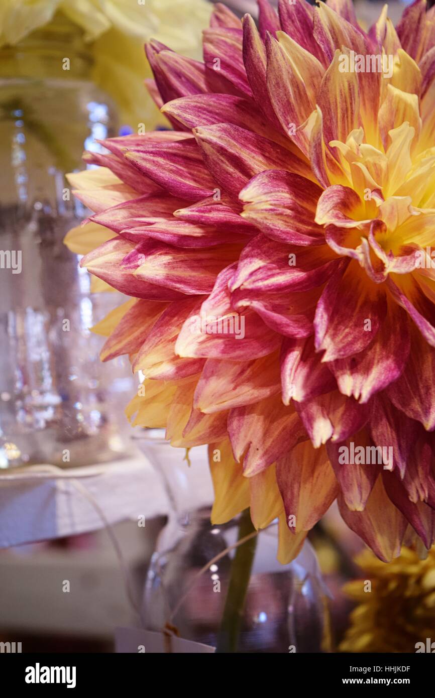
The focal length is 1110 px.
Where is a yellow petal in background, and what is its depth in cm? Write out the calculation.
Location: (87, 238)
Edges: (65, 243), (112, 231)
Size in the image = sqrt((112 - 65)^2 + (243 - 231)^2) = 49 px
True size: about 1.5 cm
Depth = focal length * true size / size in the image = 1110 * 1.5 / 49 = 34.0 cm
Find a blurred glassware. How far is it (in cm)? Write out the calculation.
Location: (204, 594)
Edges: (137, 442), (303, 651)
Size in the image = sqrt((303 - 137)^2 + (651 - 442)^2) = 267 px
True size: about 8.8 cm
Depth = focal length * true size / size in the image = 1110 * 8.8 / 267 = 36.6 cm
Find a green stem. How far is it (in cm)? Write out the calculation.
Location: (236, 587)
Edges: (227, 651), (248, 509)
Size in the image = sqrt((248 - 227)^2 + (651 - 509)^2) = 144 px
True size: about 4.5 cm
Depth = focal length * true size / size in the image = 1110 * 4.5 / 144 = 34.7 cm
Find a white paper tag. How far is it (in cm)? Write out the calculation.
Location: (154, 643)
Edges: (114, 638), (215, 649)
Size in the image = sqrt((215 - 114)^2 + (649 - 638)^2) = 102 px
True size: about 3.2 cm
Depth = focal length * true size / size in the image = 1110 * 3.2 / 102 = 34.8 cm
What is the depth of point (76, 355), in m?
0.465
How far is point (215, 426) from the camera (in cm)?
30.1
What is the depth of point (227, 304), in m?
0.289
